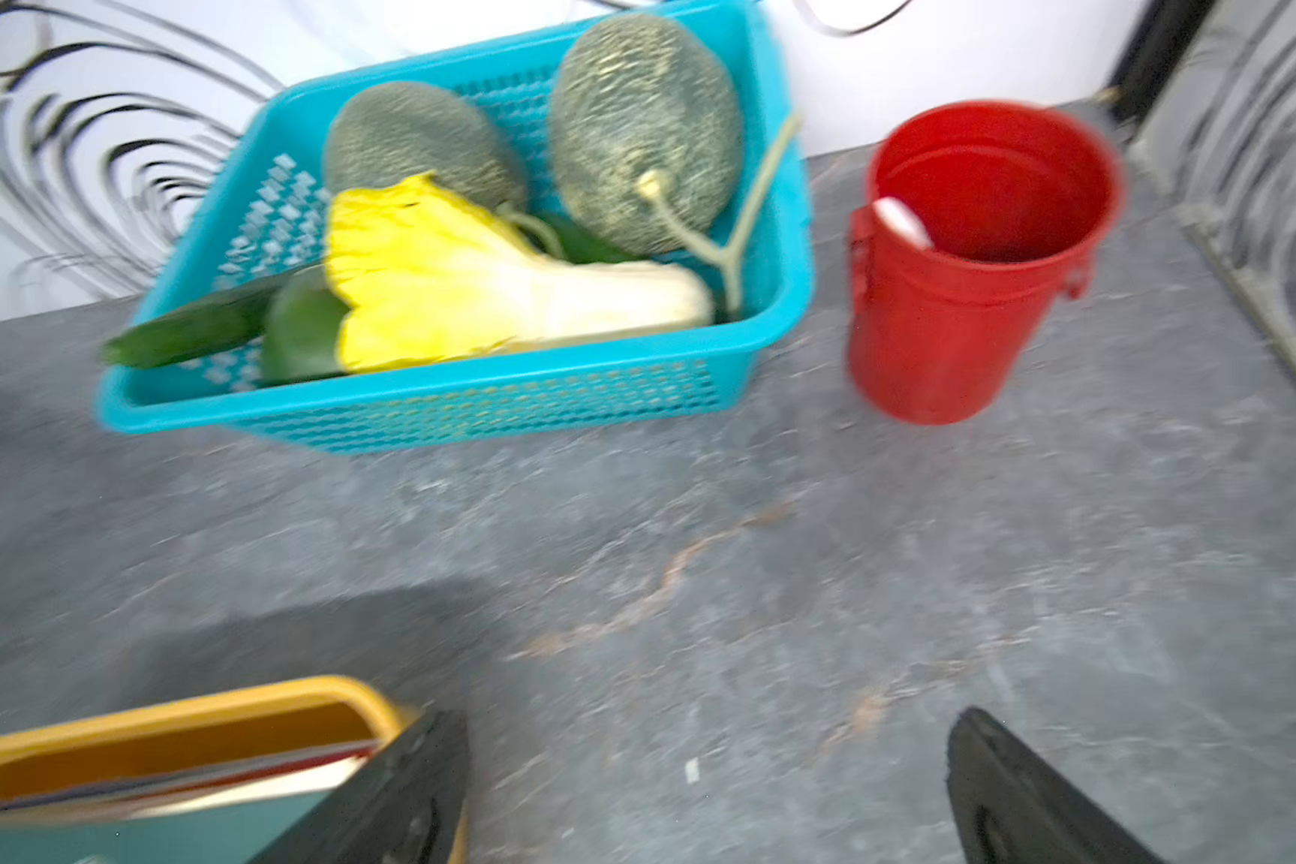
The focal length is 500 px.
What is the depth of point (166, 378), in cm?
26.5
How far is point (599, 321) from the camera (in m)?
0.26
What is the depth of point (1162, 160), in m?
0.40
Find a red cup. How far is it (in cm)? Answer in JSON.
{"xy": [951, 344], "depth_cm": 23.3}
